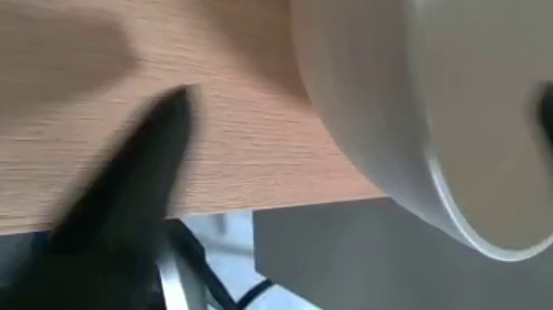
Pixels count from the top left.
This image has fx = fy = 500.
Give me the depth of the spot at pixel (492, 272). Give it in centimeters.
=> 62.4
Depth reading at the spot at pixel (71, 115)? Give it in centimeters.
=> 13.6
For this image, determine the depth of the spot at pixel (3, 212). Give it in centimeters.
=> 13.0
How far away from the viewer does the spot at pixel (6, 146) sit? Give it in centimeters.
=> 12.8
